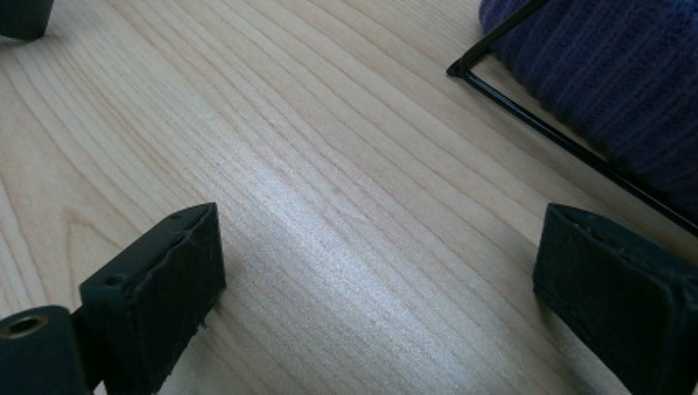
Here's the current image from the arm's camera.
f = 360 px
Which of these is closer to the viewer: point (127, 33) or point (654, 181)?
Point (654, 181), I think.
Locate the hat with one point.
(608, 74)
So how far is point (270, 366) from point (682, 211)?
Looks like 12.5cm.
